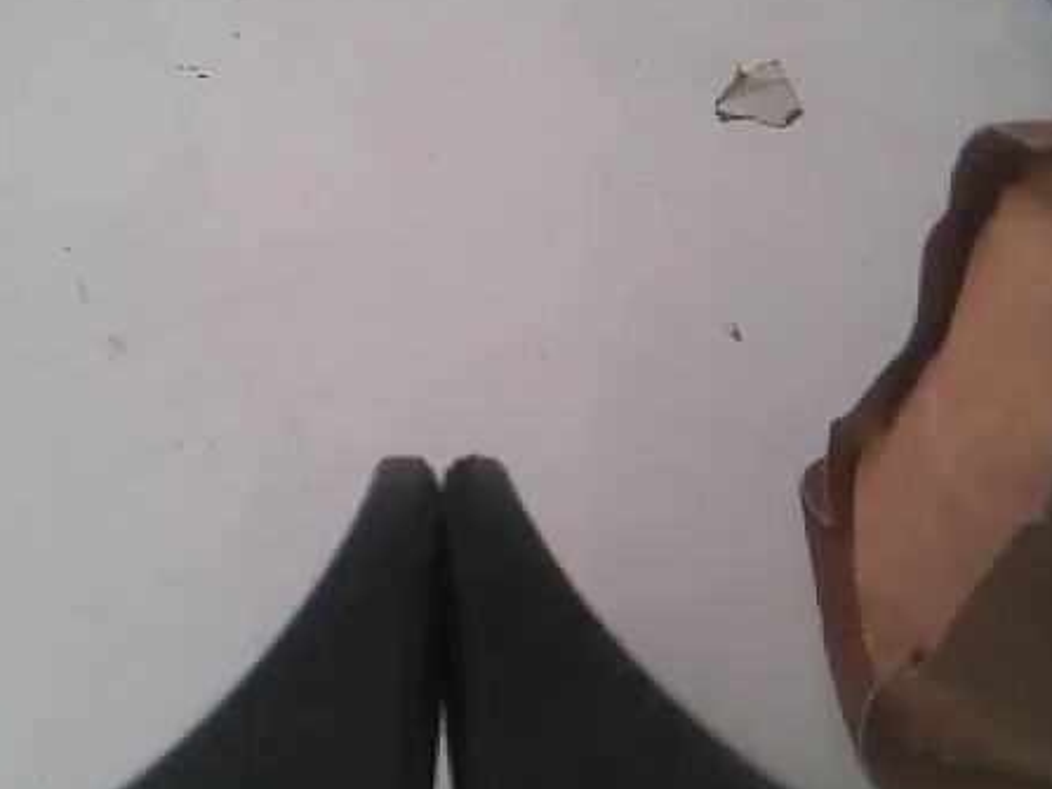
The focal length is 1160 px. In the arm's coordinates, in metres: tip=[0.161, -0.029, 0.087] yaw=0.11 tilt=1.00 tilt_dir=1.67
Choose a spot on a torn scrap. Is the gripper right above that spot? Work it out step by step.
Torn scrap: at (758, 90)
Where the gripper would land: (425, 766)
Error right in the image ≈ 0.084 m
Error up in the image ≈ 0.158 m
Image right, in the arm's axes = (cos(yaw), sin(yaw)) = (cos(0.11), sin(0.11)) = (0.994, 0.110)
Image up, in the arm's axes = (-sin(yaw), cos(yaw)) = (-0.110, 0.994)
Move = error right * image right + error up * image up = 0.084 * (0.994, 0.110) + 0.158 * (-0.110, 0.994) = (0.066, 0.166) m
New position = tip + move = (0.161, -0.029) + (0.066, 0.166) = (0.227, 0.137) m
Distance to move = sqrt(0.066^2 + 0.166^2) = 0.179 m
Lined up (within 0.02 m)? 0.179 >= 0.02, so no
